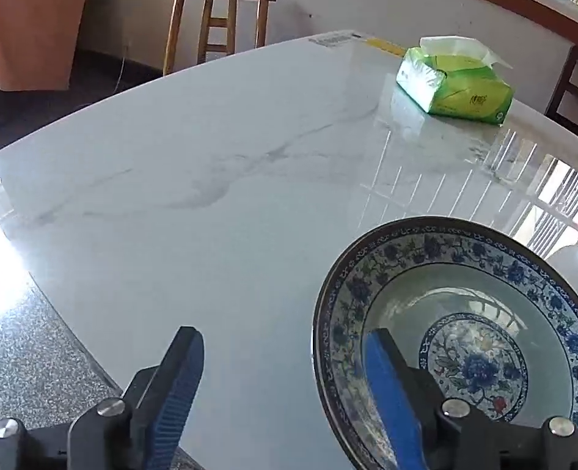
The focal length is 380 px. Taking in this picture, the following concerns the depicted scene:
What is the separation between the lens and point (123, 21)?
1663 millimetres

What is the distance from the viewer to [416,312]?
198mm

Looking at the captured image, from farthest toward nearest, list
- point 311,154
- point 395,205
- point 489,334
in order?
point 311,154 → point 395,205 → point 489,334

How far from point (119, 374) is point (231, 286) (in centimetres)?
7.7

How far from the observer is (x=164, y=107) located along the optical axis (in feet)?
1.105

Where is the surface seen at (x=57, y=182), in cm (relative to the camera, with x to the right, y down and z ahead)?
(-17.5, -4.0, 24.3)

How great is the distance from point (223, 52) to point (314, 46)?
33.73 inches

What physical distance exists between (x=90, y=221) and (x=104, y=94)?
1.902 meters

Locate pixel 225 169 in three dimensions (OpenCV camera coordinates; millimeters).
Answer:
(-48, -49, 275)

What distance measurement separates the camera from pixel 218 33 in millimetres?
1266

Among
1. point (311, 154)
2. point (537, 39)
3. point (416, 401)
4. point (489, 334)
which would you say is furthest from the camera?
point (537, 39)

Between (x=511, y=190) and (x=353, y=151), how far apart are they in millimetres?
164

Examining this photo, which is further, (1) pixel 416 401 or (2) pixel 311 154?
(2) pixel 311 154

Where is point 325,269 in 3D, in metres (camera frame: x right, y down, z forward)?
(0.022, 0.020, 0.220)

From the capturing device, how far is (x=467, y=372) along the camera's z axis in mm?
173

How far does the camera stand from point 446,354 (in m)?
0.181

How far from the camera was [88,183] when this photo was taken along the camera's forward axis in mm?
247

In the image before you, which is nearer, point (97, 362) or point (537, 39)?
point (97, 362)

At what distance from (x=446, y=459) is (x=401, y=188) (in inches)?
9.78

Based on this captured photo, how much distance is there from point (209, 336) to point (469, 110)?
39.8cm

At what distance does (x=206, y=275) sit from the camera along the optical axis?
205mm

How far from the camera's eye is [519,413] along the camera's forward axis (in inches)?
6.13

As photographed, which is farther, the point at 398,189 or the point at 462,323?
the point at 398,189
